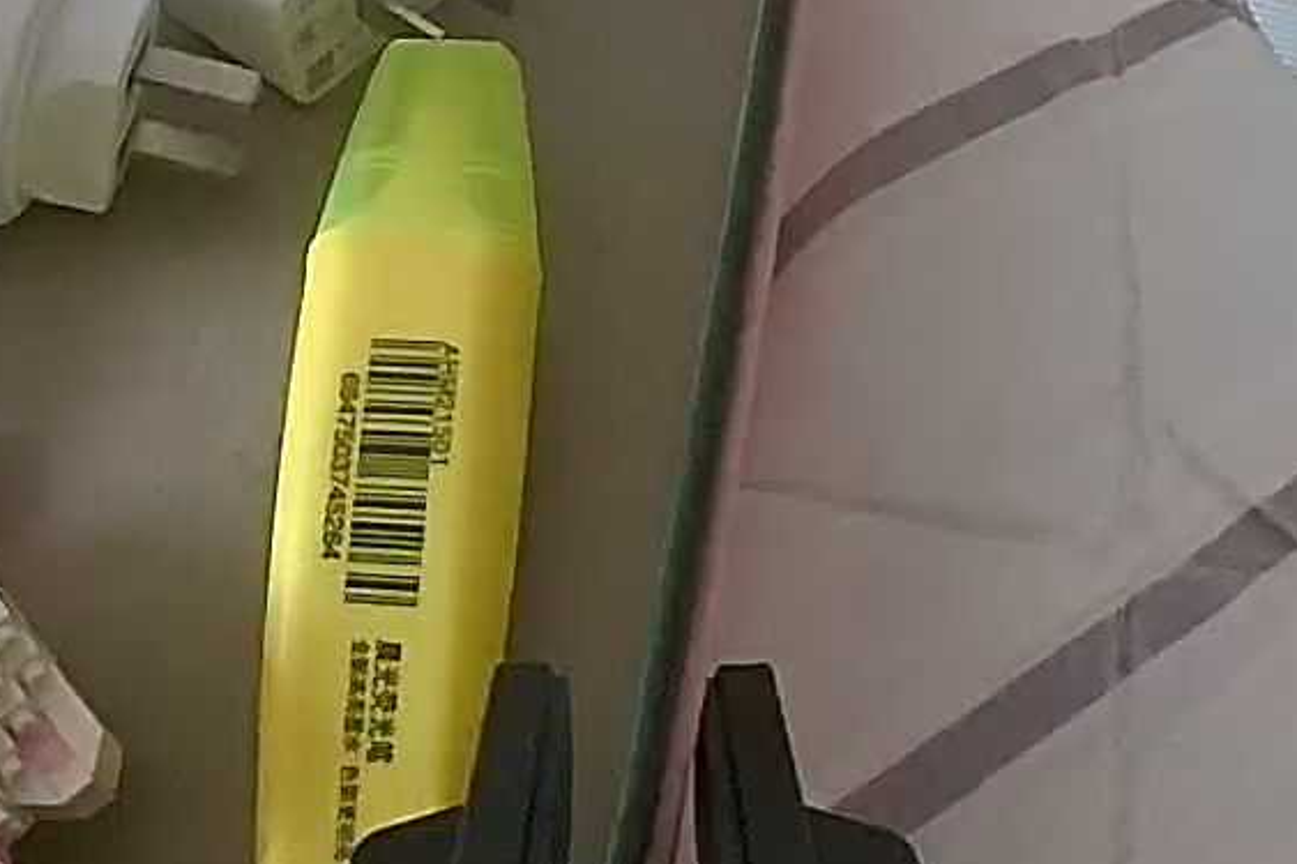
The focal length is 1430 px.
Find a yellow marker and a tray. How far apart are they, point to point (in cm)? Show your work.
Yellow marker: pixel (395, 471), depth ≈ 14.1 cm
Tray: pixel (765, 70), depth ≈ 12.7 cm
Offset across the image ≈ 5.2 cm
Depth offset = 14.1 - 12.7 = 1.4 cm
Distance = sqrt(offset across the image^2 + depth offset^2) = sqrt(5.2^2 + 1.4^2) = 5.4 cm
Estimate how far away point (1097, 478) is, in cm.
16.0
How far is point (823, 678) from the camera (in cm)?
14.7
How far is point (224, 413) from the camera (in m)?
0.158
